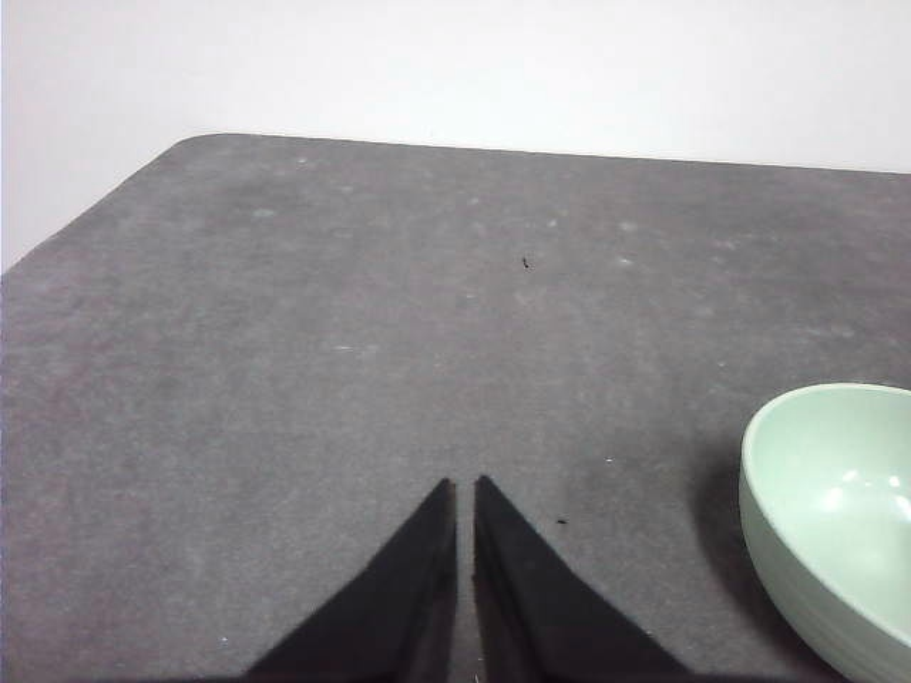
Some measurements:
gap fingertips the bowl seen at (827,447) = 22.1 centimeters
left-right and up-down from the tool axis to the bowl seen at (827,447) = right 15.5 centimeters, down 7.0 centimeters
